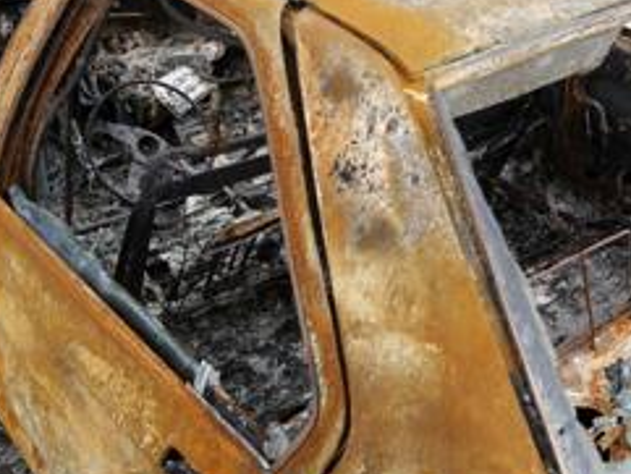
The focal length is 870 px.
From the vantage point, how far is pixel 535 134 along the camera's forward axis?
293 centimetres

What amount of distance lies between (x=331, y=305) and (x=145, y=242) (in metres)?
1.15

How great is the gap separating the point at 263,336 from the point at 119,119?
1.08m

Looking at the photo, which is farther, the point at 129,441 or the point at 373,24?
the point at 129,441

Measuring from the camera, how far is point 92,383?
161 cm

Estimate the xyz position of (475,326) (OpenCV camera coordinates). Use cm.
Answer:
(20, 11, 108)

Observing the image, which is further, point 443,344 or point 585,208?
point 585,208

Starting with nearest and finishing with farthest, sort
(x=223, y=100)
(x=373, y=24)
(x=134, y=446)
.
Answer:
(x=373, y=24) → (x=134, y=446) → (x=223, y=100)

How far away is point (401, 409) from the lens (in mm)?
1114

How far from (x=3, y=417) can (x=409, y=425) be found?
1201 millimetres

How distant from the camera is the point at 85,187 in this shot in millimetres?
3056

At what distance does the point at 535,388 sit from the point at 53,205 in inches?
84.0

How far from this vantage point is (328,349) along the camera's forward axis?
3.90 ft

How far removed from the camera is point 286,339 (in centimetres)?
264

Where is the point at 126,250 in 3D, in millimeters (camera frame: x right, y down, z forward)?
(-442, 23, 2274)

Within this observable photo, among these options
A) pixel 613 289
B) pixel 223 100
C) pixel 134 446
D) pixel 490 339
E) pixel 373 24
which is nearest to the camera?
pixel 490 339

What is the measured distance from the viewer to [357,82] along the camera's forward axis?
47.6 inches

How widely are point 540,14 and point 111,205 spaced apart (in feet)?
6.71

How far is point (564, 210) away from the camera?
9.33ft

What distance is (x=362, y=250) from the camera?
1.17 meters

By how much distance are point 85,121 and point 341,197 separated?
7.24 ft

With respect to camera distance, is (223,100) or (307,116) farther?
(223,100)

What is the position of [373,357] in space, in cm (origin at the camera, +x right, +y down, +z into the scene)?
(8, 15, 115)
